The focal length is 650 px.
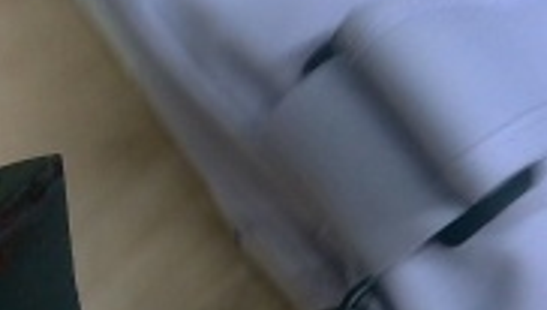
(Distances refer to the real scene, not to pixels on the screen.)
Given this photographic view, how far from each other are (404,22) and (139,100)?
0.240 feet

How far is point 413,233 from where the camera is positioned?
0.089 meters

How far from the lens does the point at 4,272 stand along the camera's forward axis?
0.074 meters

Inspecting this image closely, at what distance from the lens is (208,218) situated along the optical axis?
0.137 metres

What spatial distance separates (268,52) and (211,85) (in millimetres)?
12

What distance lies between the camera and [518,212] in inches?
3.70

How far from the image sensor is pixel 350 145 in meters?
0.093

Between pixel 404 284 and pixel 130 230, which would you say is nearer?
pixel 404 284

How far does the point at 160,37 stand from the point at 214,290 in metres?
0.051

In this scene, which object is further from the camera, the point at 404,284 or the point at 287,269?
the point at 287,269

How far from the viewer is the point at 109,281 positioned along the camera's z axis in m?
0.126

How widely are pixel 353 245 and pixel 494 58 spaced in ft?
0.109

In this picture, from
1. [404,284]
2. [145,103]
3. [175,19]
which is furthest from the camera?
[145,103]

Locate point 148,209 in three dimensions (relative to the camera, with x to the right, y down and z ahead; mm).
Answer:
(-26, 11, 135)

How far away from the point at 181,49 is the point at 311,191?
0.044 metres

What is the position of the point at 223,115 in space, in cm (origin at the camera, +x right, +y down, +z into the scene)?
(-0.8, -0.7, 11.3)

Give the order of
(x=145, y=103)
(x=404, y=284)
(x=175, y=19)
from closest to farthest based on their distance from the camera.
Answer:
1. (x=404, y=284)
2. (x=175, y=19)
3. (x=145, y=103)

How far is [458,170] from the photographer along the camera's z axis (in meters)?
0.085

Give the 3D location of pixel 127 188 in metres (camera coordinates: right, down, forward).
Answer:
(-0.030, 0.007, 0.136)

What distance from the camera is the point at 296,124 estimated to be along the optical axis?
96 millimetres

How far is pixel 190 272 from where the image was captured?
13.1 cm

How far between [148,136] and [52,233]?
58mm

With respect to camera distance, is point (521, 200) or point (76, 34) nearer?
point (521, 200)
